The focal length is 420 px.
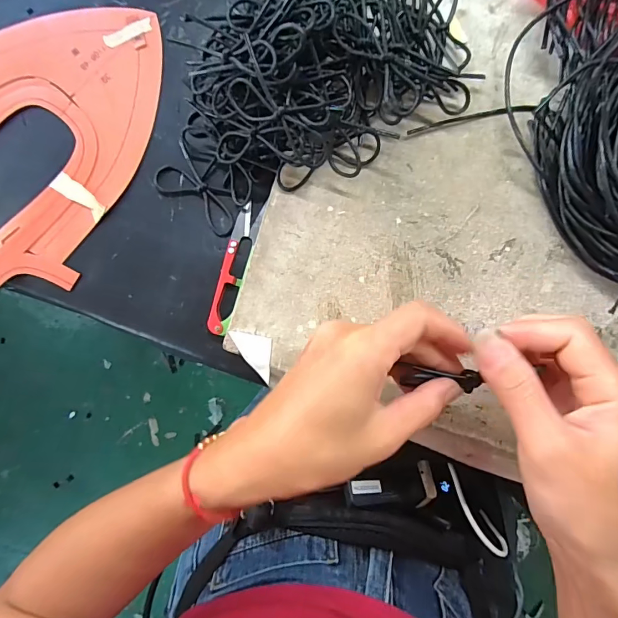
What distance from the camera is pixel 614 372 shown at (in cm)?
18.4

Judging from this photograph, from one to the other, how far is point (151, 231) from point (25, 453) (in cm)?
103.6

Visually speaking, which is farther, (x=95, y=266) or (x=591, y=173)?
(x=95, y=266)

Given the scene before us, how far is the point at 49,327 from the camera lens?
106.5cm

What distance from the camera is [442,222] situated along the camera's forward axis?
28.2 cm

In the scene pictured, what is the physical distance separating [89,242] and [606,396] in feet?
1.11

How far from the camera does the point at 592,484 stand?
0.566ft

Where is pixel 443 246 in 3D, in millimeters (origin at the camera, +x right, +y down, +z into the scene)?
(90, -42, 282)

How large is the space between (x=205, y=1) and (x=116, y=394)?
3.051 ft

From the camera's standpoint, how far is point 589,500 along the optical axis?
0.569 ft

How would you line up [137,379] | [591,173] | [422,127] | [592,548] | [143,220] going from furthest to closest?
[137,379], [143,220], [422,127], [591,173], [592,548]

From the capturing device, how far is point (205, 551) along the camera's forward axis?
37.8cm

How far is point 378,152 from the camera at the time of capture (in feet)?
0.94

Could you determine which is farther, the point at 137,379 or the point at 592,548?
the point at 137,379

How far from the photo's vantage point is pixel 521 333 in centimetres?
20.4

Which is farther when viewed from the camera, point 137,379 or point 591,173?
point 137,379

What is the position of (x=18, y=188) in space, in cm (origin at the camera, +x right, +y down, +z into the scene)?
(-22.1, -9.1, 32.9)

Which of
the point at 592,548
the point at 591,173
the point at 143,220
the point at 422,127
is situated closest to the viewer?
the point at 592,548

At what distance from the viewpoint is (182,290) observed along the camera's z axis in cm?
31.6

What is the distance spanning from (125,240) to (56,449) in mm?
962

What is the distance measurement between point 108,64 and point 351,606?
0.44 m

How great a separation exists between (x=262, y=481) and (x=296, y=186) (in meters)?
0.19

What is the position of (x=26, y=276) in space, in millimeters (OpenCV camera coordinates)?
(-216, -25, 331)
